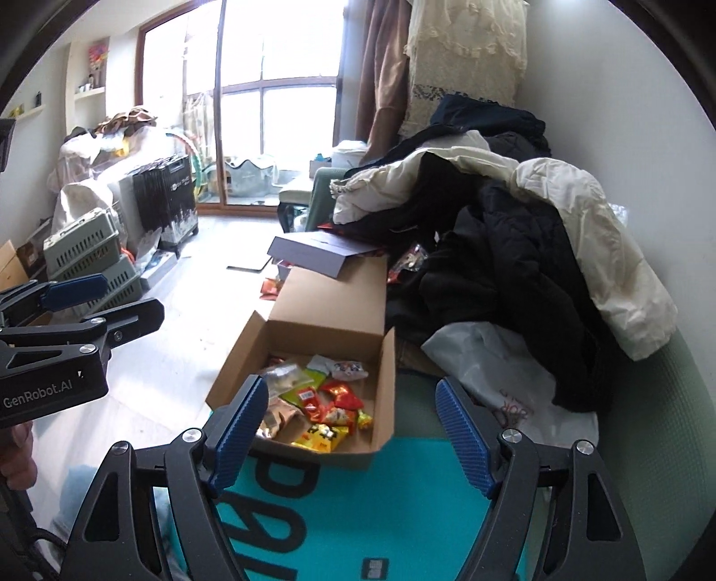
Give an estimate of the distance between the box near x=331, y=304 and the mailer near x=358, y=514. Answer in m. 0.398 meters
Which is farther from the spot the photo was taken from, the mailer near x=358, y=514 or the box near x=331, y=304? the box
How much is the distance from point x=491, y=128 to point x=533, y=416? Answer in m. 0.838 meters
